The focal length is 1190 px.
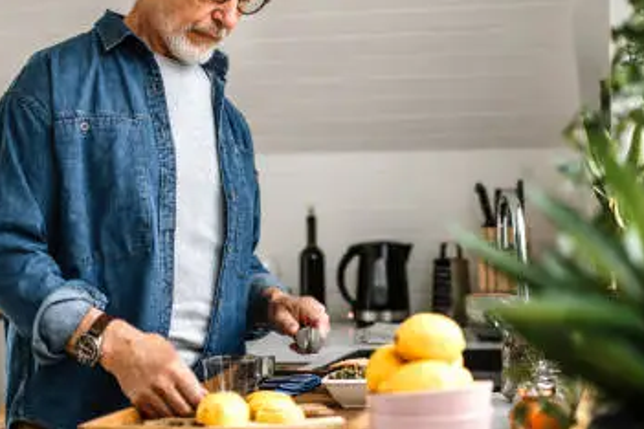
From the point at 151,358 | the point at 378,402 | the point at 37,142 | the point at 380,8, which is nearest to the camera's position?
the point at 378,402

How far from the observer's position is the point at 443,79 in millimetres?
4404

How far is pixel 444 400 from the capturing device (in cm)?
131

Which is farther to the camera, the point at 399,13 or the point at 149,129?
the point at 399,13

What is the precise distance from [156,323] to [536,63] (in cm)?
248

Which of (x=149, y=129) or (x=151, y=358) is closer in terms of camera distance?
(x=151, y=358)

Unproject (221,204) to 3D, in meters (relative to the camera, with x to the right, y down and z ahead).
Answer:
(-0.20, -0.02, 2.35)

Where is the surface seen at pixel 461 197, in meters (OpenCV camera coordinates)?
(0.55, -0.07, 4.70)

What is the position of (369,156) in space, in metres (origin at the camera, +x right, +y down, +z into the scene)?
(0.19, -0.23, 4.79)

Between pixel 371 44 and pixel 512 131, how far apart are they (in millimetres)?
685

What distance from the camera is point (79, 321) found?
1926mm

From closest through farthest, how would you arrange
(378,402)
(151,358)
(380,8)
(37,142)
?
(378,402), (151,358), (37,142), (380,8)

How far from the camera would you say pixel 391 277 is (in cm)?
445

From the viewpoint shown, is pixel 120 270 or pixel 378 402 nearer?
pixel 378 402

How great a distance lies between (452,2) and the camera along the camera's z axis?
4.12m

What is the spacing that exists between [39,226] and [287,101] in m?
2.59

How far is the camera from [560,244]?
3.05 feet

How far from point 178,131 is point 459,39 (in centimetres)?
213

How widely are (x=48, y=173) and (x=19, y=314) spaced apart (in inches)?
10.7

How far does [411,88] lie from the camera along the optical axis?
14.6ft

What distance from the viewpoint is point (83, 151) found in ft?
7.10

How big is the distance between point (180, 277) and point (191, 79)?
1.33ft

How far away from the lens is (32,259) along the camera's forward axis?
2018mm
